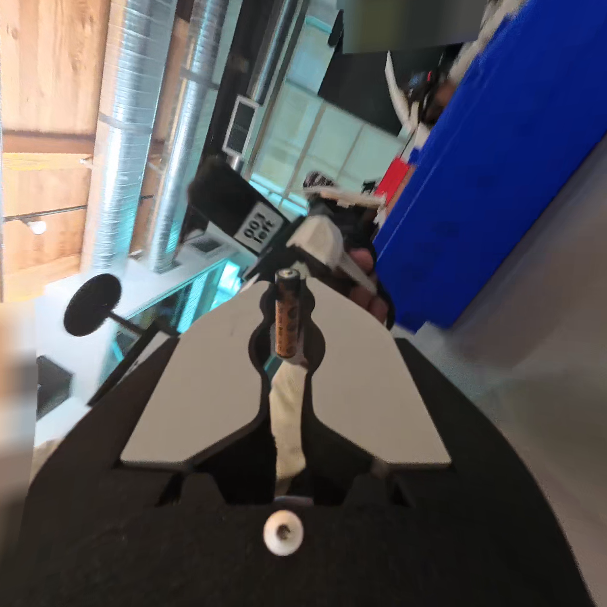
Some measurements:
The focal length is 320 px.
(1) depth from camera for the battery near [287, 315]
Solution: 0.14 m
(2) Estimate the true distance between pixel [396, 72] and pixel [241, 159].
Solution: 2.20 m
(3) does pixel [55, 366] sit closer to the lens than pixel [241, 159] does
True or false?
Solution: true
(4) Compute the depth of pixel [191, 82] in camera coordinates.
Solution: 3.05 m
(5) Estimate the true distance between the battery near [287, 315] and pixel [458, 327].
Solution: 0.25 m
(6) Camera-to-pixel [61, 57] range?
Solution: 2.49 m
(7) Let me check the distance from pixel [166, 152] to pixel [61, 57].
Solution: 1.06 m
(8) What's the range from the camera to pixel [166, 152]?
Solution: 3.38 m
